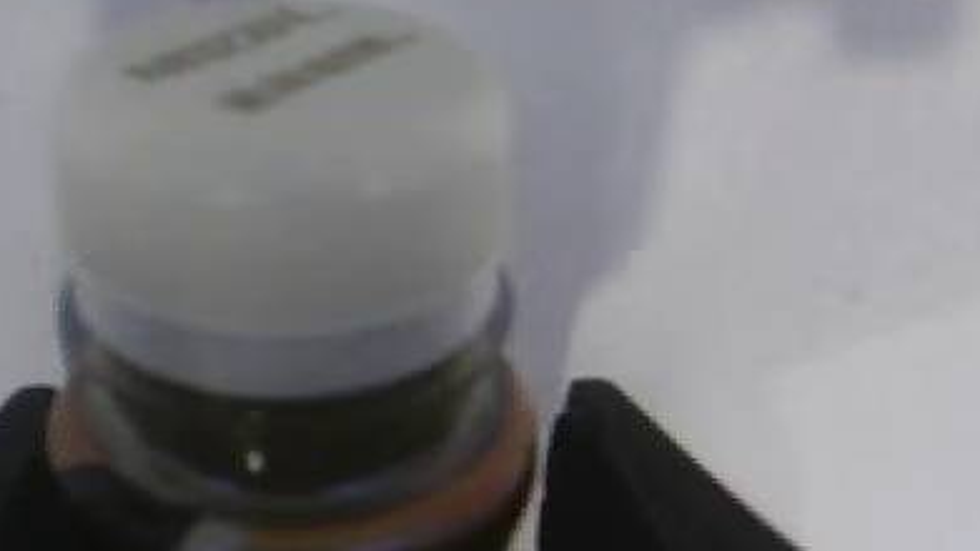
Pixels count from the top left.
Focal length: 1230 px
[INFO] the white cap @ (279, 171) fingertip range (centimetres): 5.2
